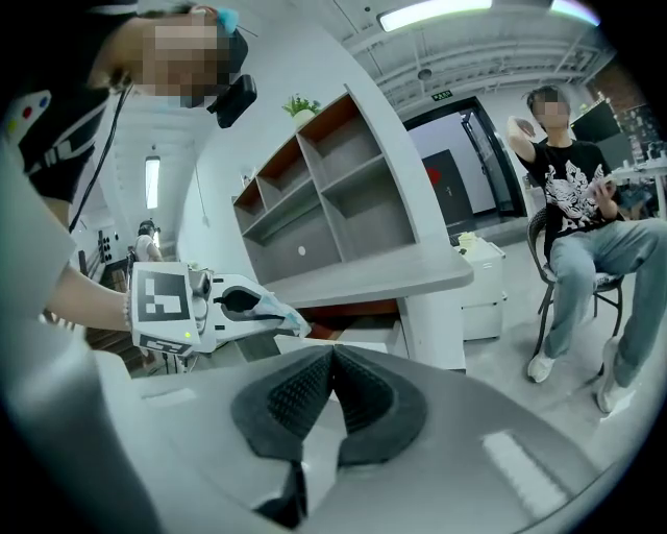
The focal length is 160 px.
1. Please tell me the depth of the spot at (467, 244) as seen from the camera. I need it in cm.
76.4
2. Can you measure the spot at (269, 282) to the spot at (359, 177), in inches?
31.0
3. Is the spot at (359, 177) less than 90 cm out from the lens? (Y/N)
Y
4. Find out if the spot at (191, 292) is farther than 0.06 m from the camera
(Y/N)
Y
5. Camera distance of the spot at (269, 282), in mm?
954
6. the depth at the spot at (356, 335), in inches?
12.0
